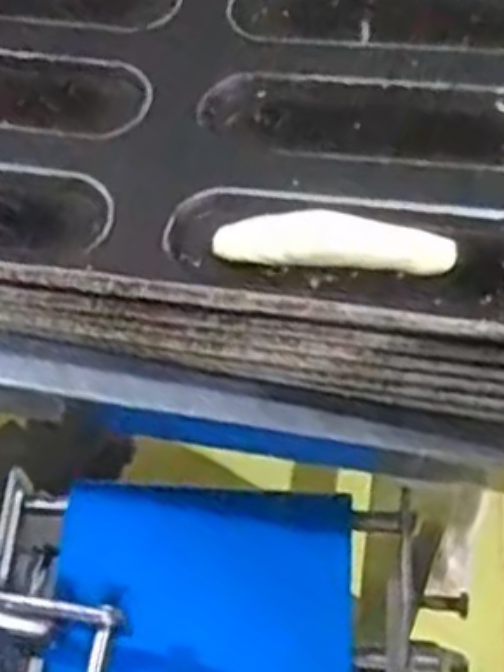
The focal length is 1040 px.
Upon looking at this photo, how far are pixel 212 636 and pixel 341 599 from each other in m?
0.09

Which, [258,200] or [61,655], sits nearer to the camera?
[258,200]

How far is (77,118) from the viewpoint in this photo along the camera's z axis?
25.17 inches

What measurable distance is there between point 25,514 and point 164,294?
31.5cm

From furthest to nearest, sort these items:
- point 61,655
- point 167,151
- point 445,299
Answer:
point 61,655 → point 167,151 → point 445,299

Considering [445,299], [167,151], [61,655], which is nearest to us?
[445,299]

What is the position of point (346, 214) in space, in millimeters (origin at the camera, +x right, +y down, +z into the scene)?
(52, -67, 570)

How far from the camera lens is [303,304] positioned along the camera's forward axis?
0.53m

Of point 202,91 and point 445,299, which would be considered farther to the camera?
point 202,91

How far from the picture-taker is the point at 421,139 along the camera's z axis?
23.49 inches

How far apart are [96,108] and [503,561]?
3.763ft

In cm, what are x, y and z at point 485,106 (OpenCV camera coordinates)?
(13.9, -13.6, 60.9)

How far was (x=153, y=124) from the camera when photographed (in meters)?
0.63

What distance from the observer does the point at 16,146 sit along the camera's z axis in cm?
63.6

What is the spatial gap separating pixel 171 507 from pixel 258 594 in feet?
0.29

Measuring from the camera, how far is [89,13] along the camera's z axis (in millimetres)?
692

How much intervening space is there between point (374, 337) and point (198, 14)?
279mm

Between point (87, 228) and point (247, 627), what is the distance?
0.983ft

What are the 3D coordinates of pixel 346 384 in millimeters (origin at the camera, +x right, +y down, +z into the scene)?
(52, 26, 581)

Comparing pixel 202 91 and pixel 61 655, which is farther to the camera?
pixel 61 655

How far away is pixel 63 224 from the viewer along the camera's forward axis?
605 millimetres

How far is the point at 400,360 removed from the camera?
1.825 ft

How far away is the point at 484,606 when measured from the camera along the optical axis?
157.1cm
